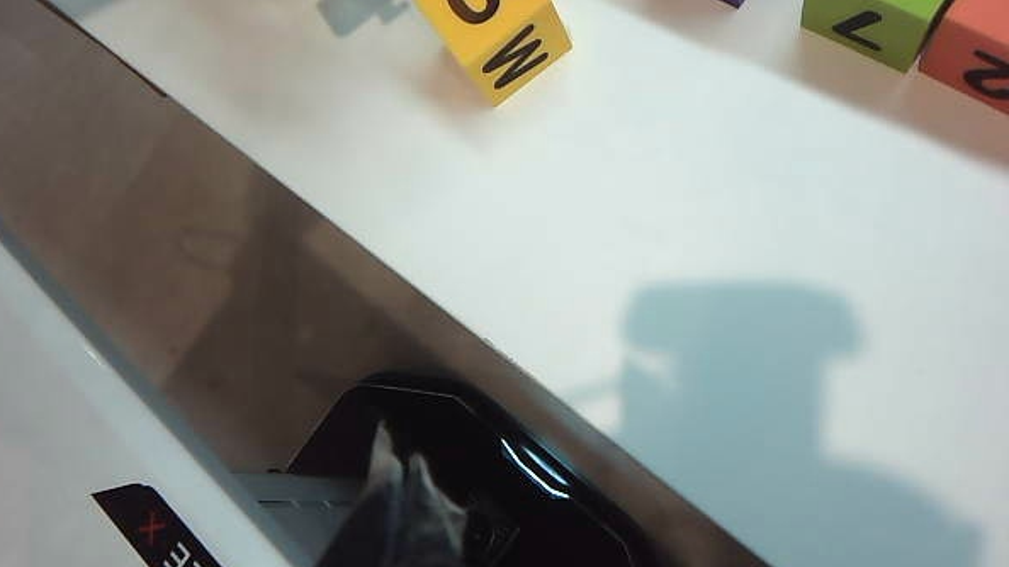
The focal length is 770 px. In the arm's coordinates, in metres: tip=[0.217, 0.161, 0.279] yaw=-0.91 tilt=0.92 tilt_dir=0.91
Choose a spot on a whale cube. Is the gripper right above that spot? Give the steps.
Whale cube: pixel (491, 16)
Going straight down, the gripper lands at: (645, 465)
Error right in the image ~ -0.053 m
Error up in the image ~ 0.193 m
Image right, in the arm's axes = (cos(yaw), sin(yaw)) = (cos(-0.91), sin(-0.91)) = (0.614, -0.790)
Image up, in the arm's axes = (-sin(yaw), cos(yaw)) = (0.790, 0.614)
Move = error right * image right + error up * image up = -0.053 * (0.614, -0.790) + 0.193 * (0.790, 0.614) = (0.120, 0.160) m
New position = tip + move = (0.217, 0.161) + (0.120, 0.160) = (0.337, 0.321) m
Length of the move = sqrt(0.120**2 + 0.160**2) = 0.200 m
Lined up (within 0.02 m)? 0.200 >= 0.02, so no
